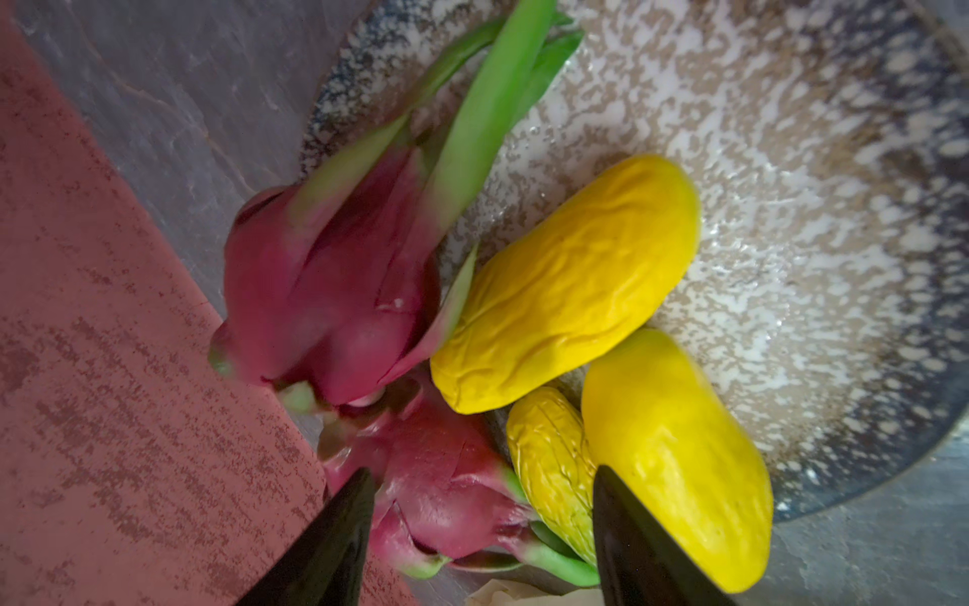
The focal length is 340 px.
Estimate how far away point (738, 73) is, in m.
0.09
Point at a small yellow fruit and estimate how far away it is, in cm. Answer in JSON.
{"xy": [664, 432], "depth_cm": 11.5}
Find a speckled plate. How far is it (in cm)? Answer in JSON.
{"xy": [805, 106], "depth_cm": 9.1}
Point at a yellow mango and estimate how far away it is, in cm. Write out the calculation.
Pixel: (573, 287)
Endpoints: (439, 388), (695, 193)
Size in pixels = sqrt((695 - 439)^2 + (388 - 193)^2) = 322 px
Physical size ≈ 10.7 cm
Depth = focal length * physical size / size in pixels = 340 * 10.7 / 322 = 11.3 cm
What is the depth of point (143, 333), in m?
0.30
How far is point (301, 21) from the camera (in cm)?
14.8
